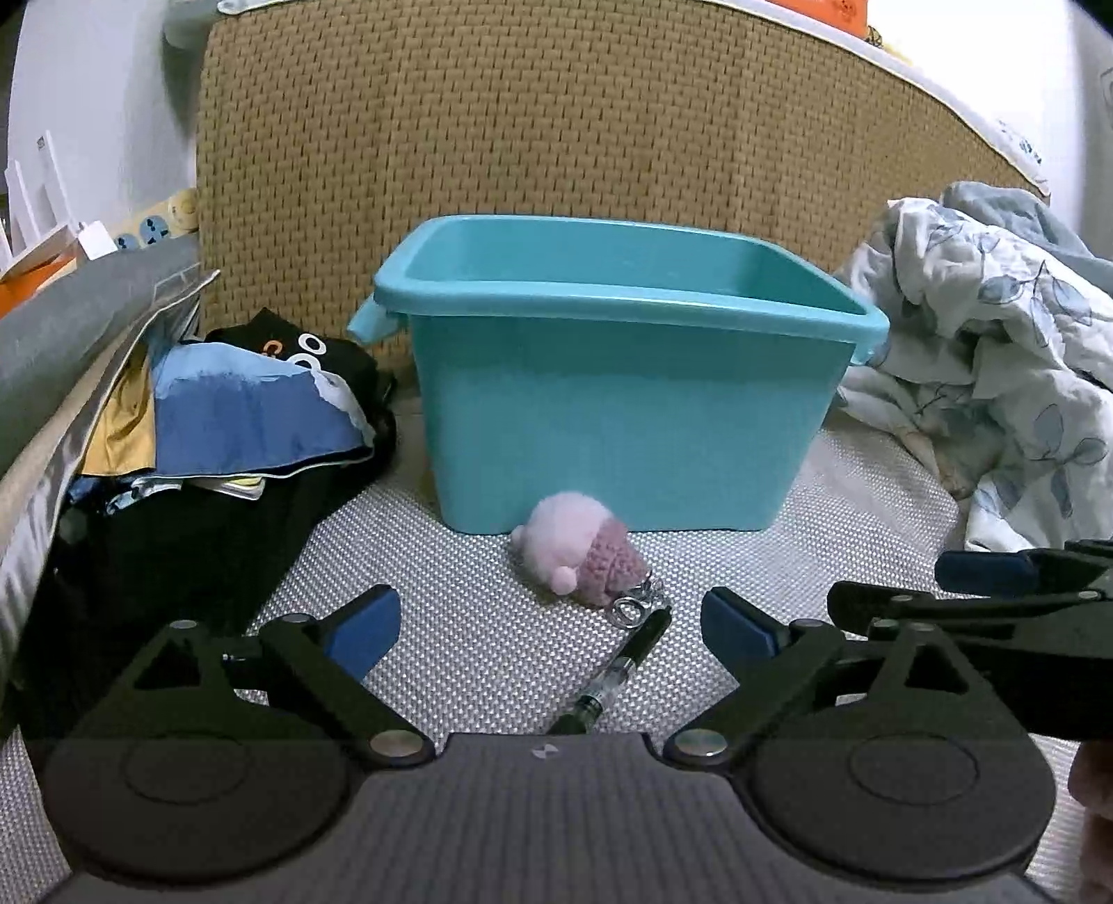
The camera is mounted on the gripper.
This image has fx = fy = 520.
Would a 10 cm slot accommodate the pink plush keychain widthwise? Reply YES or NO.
YES.
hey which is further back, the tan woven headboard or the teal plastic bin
The tan woven headboard sits farther back.
